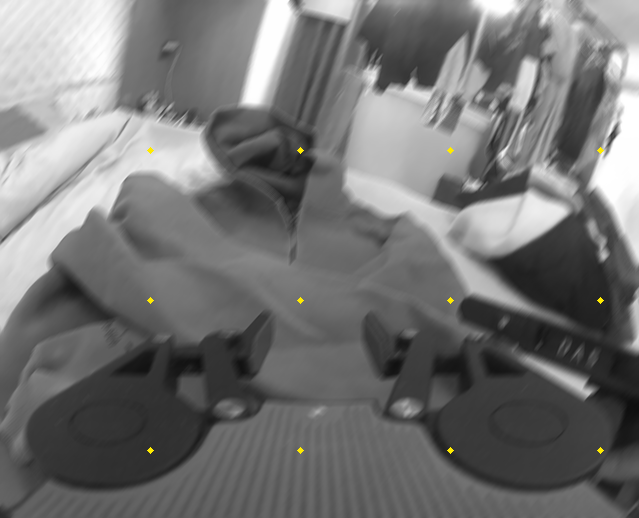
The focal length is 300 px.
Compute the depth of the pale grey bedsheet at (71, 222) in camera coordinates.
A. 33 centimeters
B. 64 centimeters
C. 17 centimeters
A

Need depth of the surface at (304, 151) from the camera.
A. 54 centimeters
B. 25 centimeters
A

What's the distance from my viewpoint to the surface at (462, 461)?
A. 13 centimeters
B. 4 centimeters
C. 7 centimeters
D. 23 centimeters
B

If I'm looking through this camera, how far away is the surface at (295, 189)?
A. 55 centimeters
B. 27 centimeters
A

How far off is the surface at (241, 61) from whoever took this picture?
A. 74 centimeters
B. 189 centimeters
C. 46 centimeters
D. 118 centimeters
D

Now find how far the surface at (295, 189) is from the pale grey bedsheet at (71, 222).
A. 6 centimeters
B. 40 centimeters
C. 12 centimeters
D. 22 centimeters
B

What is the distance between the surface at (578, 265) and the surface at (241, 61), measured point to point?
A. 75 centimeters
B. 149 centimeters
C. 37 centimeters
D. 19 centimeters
B

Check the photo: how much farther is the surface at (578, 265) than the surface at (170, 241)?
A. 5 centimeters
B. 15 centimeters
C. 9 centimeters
B

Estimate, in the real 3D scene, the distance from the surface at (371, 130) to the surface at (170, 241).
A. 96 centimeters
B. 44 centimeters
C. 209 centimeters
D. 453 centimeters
C

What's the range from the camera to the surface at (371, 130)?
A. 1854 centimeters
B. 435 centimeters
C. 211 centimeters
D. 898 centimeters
C

